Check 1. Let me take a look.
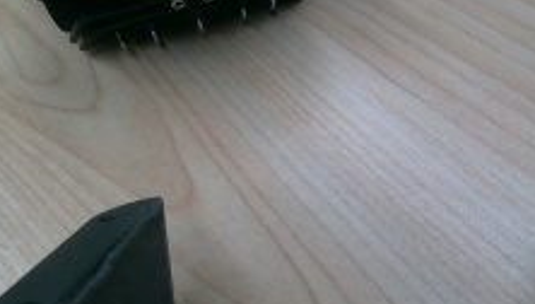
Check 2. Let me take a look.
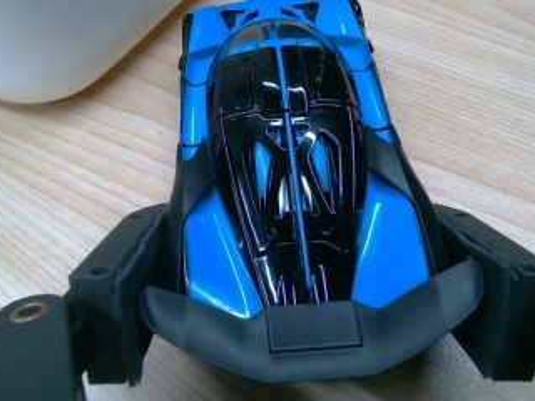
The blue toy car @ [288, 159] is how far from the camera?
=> 8.0 cm
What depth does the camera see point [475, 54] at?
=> 15.7 cm
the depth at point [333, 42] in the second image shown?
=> 10.6 cm
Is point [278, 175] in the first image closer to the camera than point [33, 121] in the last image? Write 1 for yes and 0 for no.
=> 1
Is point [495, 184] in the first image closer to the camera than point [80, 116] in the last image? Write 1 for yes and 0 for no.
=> 1
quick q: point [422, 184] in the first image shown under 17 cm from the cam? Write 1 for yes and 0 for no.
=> 1
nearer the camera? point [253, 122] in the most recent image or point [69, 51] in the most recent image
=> point [253, 122] in the most recent image
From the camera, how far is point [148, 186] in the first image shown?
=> 11.8 cm
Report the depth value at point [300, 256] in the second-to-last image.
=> 10.5 cm
